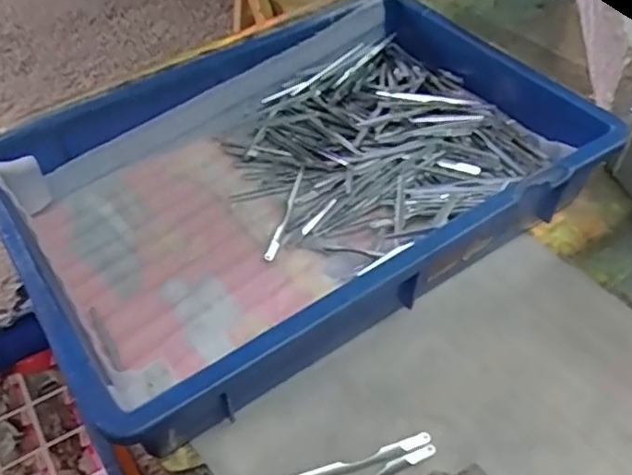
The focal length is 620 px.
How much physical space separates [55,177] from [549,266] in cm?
39.1

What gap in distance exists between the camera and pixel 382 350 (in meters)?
0.42

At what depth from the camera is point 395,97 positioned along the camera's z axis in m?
0.54

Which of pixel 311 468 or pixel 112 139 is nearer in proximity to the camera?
pixel 311 468

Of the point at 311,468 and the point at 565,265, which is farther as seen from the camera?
the point at 565,265

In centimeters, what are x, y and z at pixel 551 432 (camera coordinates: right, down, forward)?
(14.8, 12.3, 38.8)

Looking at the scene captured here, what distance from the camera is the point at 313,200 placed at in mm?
507

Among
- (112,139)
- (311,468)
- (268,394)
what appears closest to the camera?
(311,468)

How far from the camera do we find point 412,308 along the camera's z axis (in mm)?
441

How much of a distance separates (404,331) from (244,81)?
10.50 inches

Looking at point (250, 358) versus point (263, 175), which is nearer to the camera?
point (250, 358)

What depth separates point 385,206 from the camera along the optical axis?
50.5 cm

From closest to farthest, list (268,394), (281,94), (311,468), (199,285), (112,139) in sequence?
1. (311,468)
2. (268,394)
3. (199,285)
4. (112,139)
5. (281,94)

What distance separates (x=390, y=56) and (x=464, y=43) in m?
0.07

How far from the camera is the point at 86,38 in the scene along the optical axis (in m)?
1.49

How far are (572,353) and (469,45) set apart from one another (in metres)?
0.29

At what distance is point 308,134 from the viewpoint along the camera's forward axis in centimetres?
54.3

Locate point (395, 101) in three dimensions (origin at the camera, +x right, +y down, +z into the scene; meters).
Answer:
(0.068, -0.117, 0.535)

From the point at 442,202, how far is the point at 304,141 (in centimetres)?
13.5

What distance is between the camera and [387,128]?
0.53 metres

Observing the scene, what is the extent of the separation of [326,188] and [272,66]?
129 millimetres

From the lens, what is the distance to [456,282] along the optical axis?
45.7 cm

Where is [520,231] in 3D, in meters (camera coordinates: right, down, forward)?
(0.162, -0.005, 0.490)
